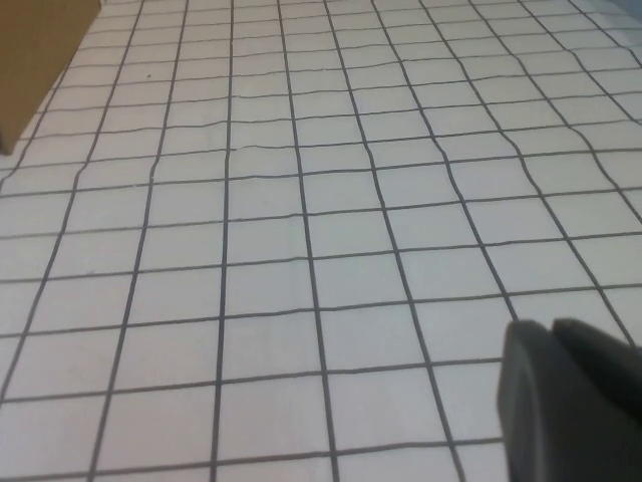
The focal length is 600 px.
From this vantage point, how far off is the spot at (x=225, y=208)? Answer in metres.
0.360 m
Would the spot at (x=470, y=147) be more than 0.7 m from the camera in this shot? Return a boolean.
false
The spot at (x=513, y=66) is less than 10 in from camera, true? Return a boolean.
false
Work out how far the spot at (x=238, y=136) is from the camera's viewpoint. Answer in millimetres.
420 mm
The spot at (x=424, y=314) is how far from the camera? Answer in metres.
0.293 m
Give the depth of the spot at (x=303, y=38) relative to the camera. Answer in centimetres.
53.8 cm
